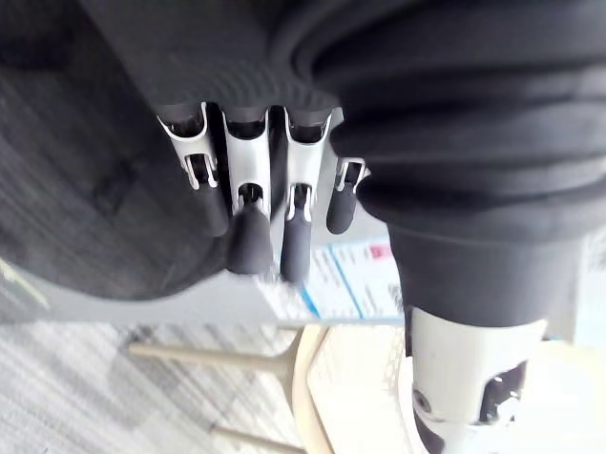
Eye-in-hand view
depth of the spot at column 409, row 287 The range from the camera to the spot at column 409, row 287 is 7.2 cm.
Which would the camera see as farther away: the spot at column 510, row 219 or the spot at column 432, row 323? In this photo, of the spot at column 510, row 219 and the spot at column 432, row 323, the more distant one is the spot at column 432, row 323.
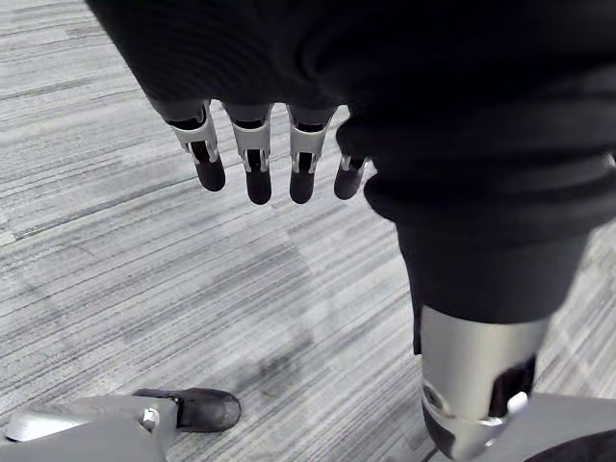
depth of the spot at column 63, row 366 The range from the camera to the spot at column 63, row 366 is 45.9 cm.
Which would the camera see as farther away: the spot at column 460, row 135 or the spot at column 52, row 76? In this photo, of the spot at column 460, row 135 and the spot at column 52, row 76, the more distant one is the spot at column 52, row 76.
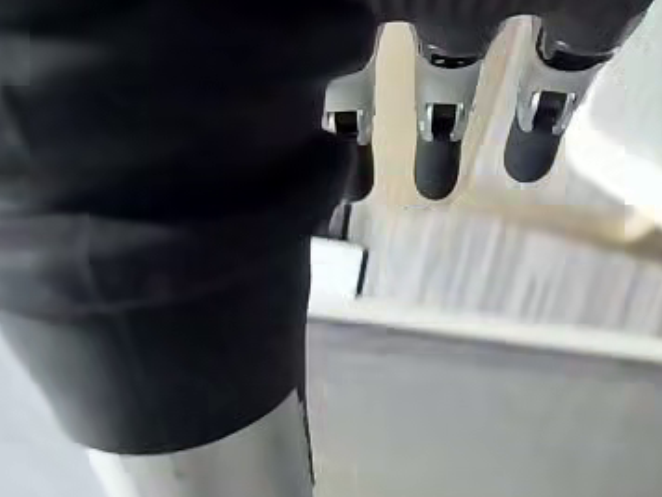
depth of the spot at column 131, row 155 The range from the camera to the spot at column 131, row 155 is 4.9 cm.
Which would the camera see as farther away: the spot at column 659, row 88 or the spot at column 97, row 375? In this photo, of the spot at column 659, row 88 and the spot at column 97, row 375, the more distant one is the spot at column 659, row 88.
